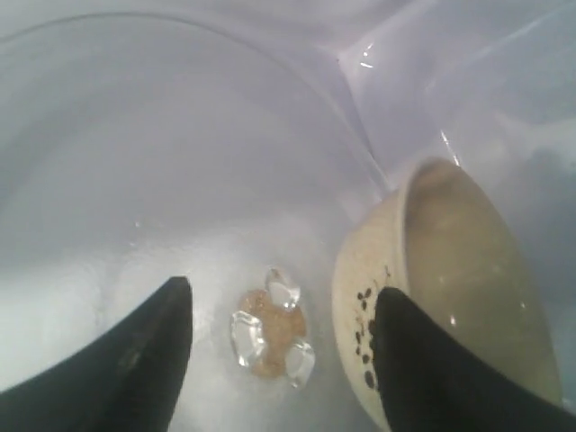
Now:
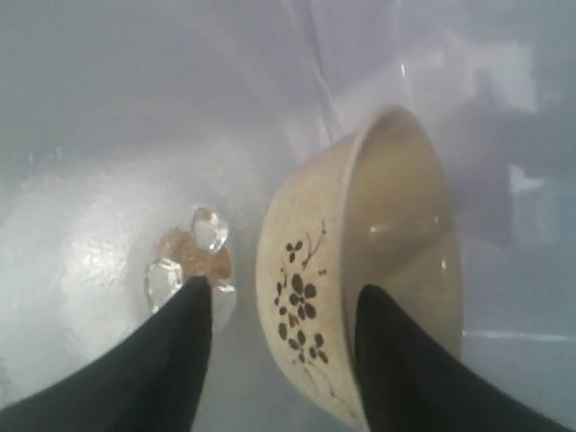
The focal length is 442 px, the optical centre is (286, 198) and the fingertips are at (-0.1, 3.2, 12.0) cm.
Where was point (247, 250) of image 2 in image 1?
[320, 310]
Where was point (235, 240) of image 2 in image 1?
[307, 299]
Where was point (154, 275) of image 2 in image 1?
[237, 329]
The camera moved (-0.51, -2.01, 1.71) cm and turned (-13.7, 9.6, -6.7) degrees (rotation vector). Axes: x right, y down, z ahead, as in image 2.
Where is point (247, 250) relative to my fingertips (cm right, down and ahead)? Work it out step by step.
Same point in image 1: (320, 310)
Lens distortion: small
Corrected for the turn = (320, 310) rotated by (13.7, -9.6, 6.7) degrees = (239, 201)
Parallax in y = 201 - 250 = -49 px
Pixels from centre = 201 - 198 = 3 px
Depth = (focal length · move down - pixels from centre · move ahead) / parallax = (442 · (-2.01) - 3 · 1.71) / (-49) = (-888.42 - 5.13) / (-49) = -893.55 / (-49) = 18.2 cm
Right of the camera = (x - centre x) · depth / focal length = (247 - 286) · 18.2 / 442 = -1.6 cm
Down from the camera = (y - centre y) · depth / focal length = (250 - 198) · 18.2 / 442 = 2.1 cm
Offset = (right, down, depth) - fingertips = (-1.6, 2.1, 18.2) - (-0.1, 3.2, 12.0) = (-1.5, -1.1, 6.2) cm
Between the fingers? no
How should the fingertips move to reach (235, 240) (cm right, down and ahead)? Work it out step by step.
Same point in image 1: (307, 299)
Lens distortion: small
Corrected for the turn = (307, 299) rotated by (13.7, -9.6, 6.7) degrees = (227, 189)
Parallax in y = 189 - 240 = -51 px
Pixels from centre = 189 - 198 = -9 px
Depth = (focal length · move down - pixels from centre · move ahead) / parallax = (442 · (-2.01) - (-9) · 1.71) / (-51) = (-888.42 - (-15.39)) / (-51) = -873.03 / (-51) = 17.1 cm
Right of the camera = (x - centre x) · depth / focal length = (235 - 286) · 17.1 / 442 = -2.0 cm
Down from the camera = (y - centre y) · depth / focal length = (240 - 198) · 17.1 / 442 = 1.6 cm
Offset = (right, down, depth) - fingertips = (-2.0, 1.6, 17.1) - (-0.1, 3.2, 12.0) = (-1.9, -1.6, 5.1) cm
Between the fingers? no
